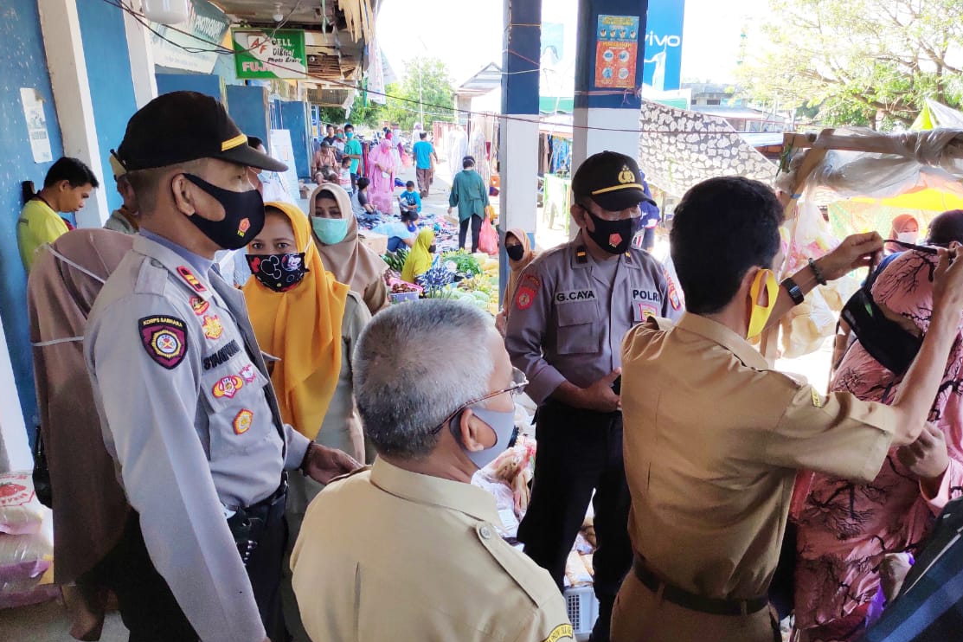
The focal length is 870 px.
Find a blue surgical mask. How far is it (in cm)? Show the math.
Position in the image: (496, 425)
Edges: (465, 452), (512, 409)
Size in pixels = √((512 − 465)² + (452 − 409)²) = 64 px
Real size ≈ 7.9 cm
Distance from the camera = focal length × real size ÷ size in pixels = 870 × 7.9 ÷ 64 = 107.4 cm
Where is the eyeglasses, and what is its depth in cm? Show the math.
Position in the image: (511, 389)
Edges: (429, 432), (525, 377)
Size in pixels = √((525 − 429)² + (432 − 377)²) = 111 px
Real size ≈ 14.9 cm
Distance from the camera = focal length × real size ÷ size in pixels = 870 × 14.9 ÷ 111 = 116.8 cm
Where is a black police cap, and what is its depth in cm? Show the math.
Position in the image: (187, 135)
Edges: (126, 128), (286, 166)
Size in pixels = √((286 − 126)² + (166 − 128)²) = 164 px
Real size ≈ 25.3 cm
Distance from the camera = focal length × real size ÷ size in pixels = 870 × 25.3 ÷ 164 = 134.2 cm
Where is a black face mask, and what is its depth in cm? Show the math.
Position in the image: (234, 216)
Edges: (183, 175), (259, 234)
Size in pixels = √((259 − 183)² + (234 − 175)²) = 96 px
Real size ≈ 15.7 cm
Distance from the camera = focal length × real size ÷ size in pixels = 870 × 15.7 ÷ 96 = 142.3 cm
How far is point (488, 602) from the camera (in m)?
0.946
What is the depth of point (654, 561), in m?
1.412
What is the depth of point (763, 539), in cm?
131.1
